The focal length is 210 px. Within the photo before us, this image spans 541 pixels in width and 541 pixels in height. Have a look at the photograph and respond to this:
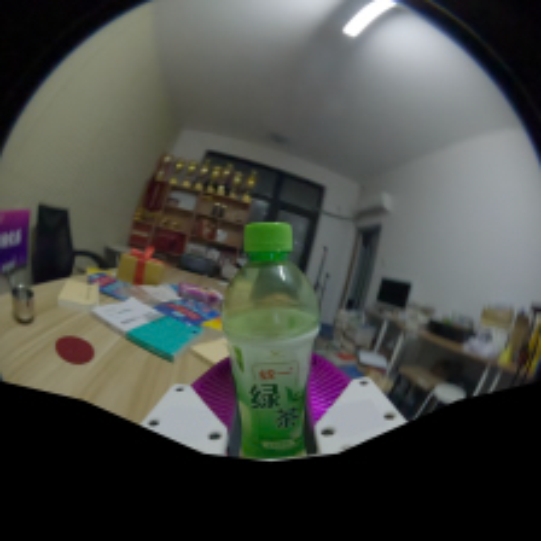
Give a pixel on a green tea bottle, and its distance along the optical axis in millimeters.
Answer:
(271,339), 88 millimeters

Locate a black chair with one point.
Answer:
(54, 237)

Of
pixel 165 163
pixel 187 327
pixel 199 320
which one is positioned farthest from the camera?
pixel 165 163

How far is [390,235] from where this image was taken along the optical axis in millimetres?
2742

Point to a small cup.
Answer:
(25, 303)

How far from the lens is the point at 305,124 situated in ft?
8.050

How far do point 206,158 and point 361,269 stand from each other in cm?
351.5

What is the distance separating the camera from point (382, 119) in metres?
1.796

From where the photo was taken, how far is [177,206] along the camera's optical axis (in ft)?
9.748

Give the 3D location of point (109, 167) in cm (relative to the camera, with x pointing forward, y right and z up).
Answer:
(159.6, -181.5, 113.7)

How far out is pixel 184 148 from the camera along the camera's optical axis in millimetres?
3072

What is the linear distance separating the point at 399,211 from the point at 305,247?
5.852ft

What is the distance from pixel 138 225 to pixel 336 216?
11.539 ft

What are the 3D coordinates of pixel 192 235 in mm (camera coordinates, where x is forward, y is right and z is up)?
(3041, -1220, 517)

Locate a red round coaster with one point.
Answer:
[76, 351]

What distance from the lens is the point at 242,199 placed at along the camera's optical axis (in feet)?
10.390

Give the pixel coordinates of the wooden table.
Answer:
[73,368]

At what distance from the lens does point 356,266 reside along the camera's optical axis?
12.877 feet

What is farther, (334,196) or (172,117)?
(334,196)

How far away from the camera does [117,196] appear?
203.0cm

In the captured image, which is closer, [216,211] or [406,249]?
[406,249]

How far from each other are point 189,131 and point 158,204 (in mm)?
1543
